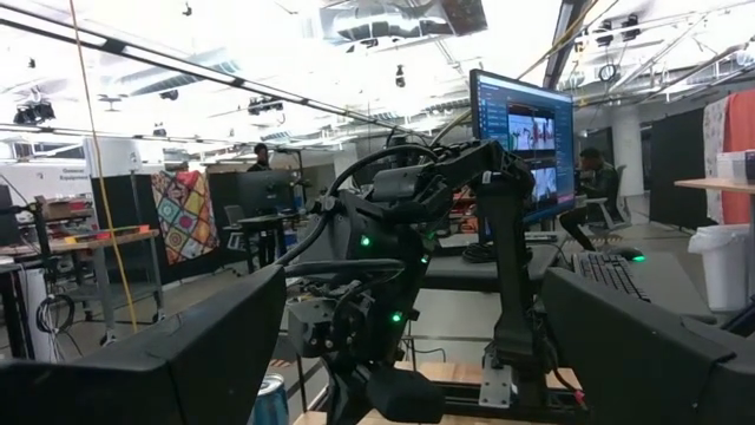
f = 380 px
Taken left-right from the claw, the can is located 14 cm left.
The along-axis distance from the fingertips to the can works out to 26 cm.
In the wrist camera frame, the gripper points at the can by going down.
